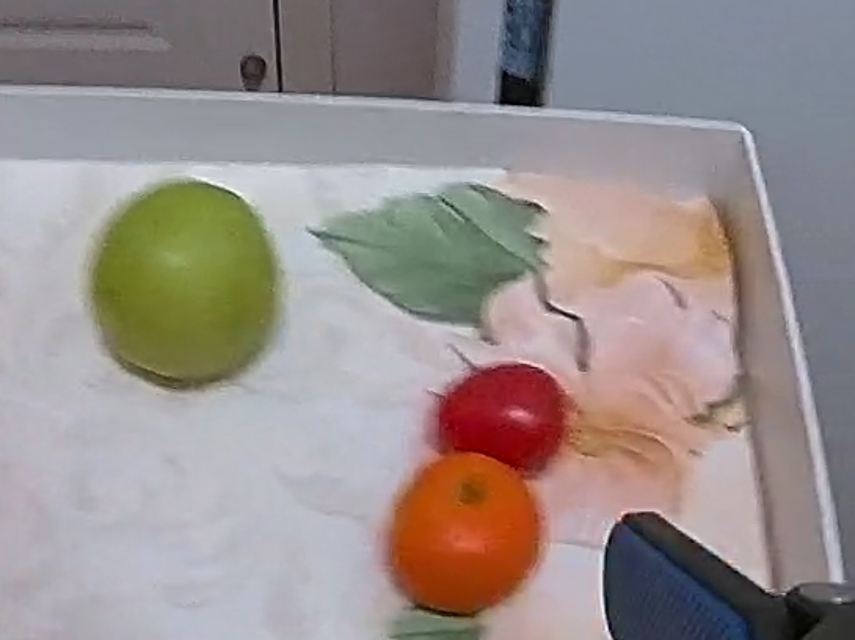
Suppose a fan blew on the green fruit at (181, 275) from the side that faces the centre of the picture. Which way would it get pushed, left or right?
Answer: left
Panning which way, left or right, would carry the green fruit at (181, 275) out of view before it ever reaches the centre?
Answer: right
